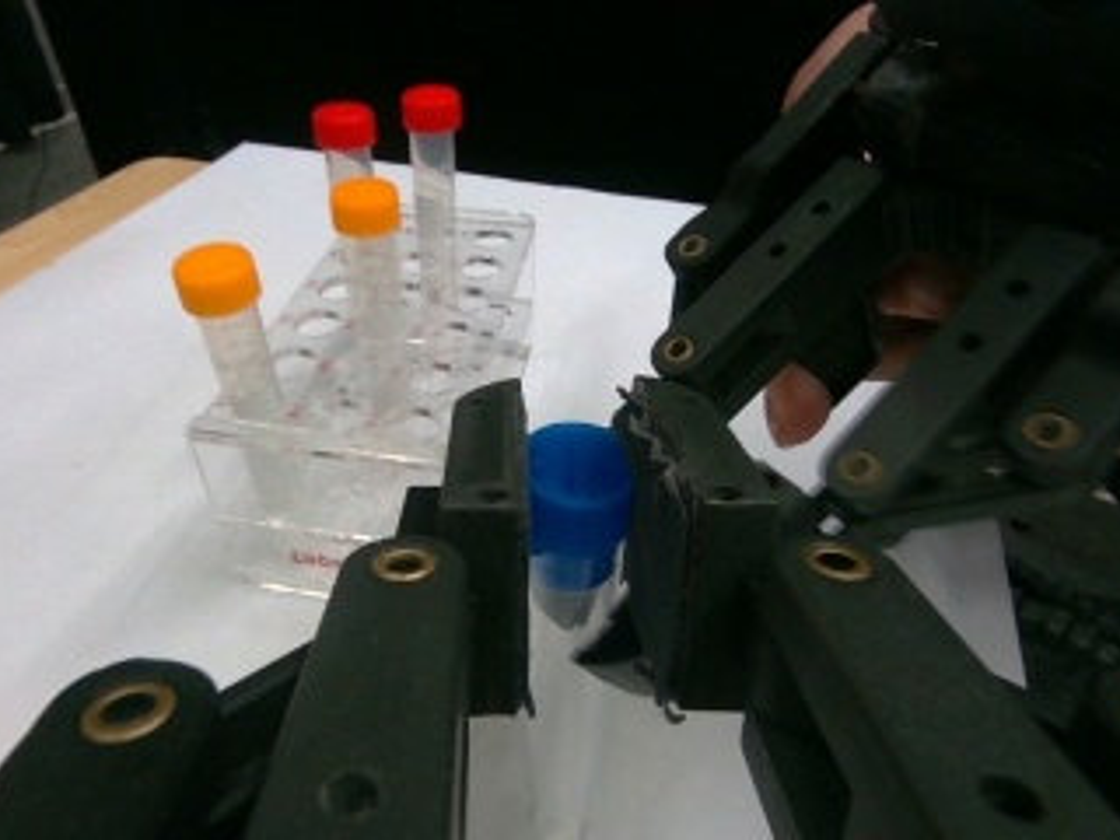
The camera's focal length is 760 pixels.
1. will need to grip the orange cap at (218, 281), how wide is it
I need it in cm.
~2.1 cm
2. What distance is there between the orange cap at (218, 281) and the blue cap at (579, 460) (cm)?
~13.3 cm
